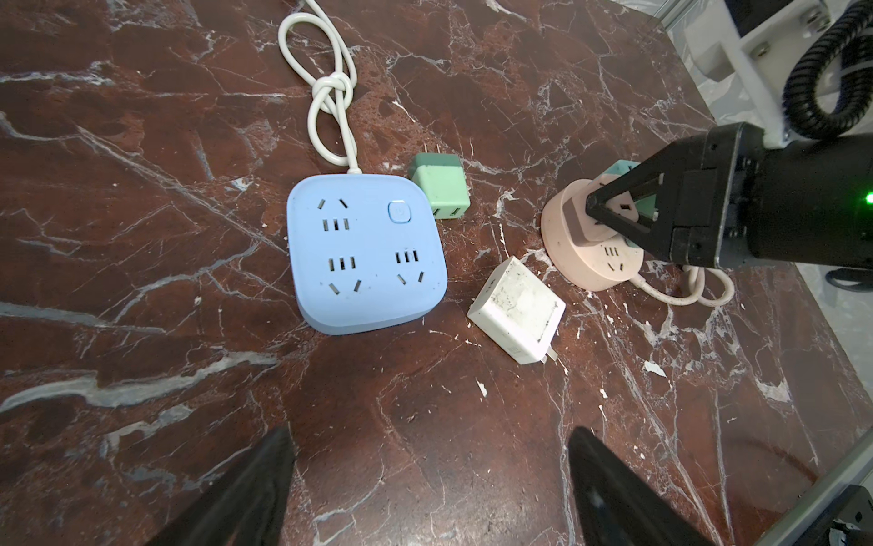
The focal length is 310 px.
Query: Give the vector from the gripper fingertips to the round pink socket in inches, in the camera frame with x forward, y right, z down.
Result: (7.3, 5.4, -2.0)
